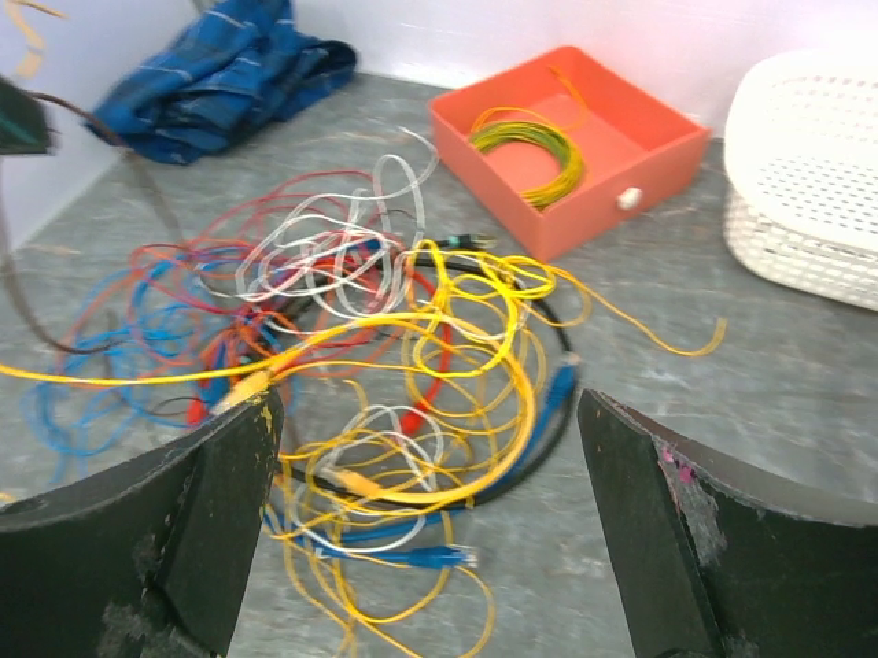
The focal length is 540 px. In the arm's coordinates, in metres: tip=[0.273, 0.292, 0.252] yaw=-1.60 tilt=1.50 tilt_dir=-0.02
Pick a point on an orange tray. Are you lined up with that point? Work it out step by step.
Orange tray: at (656, 165)
Spot straight below the gripper: (468, 583)
Gap right in the image ≈ 0.178 m
Gap up in the image ≈ 0.315 m
Image right, in the arm's axes = (cos(yaw), sin(yaw)) = (cos(-1.60), sin(-1.60)) = (-0.029, -1.000)
Image up, in the arm's axes = (-sin(yaw), cos(yaw)) = (1.000, -0.029)
Move = gap right × image right + gap up × image up = 0.178 × (-0.029, -1.000) + 0.315 × (1.000, -0.029) = (0.310, -0.187) m
Goal = tip + move = (0.273, 0.292) + (0.310, -0.187) = (0.583, 0.105) m
Distance to move = √(0.310² + (-0.187)²) = 0.362 m
Lined up (within 0.02 m)? 0.362 ≥ 0.02, so no
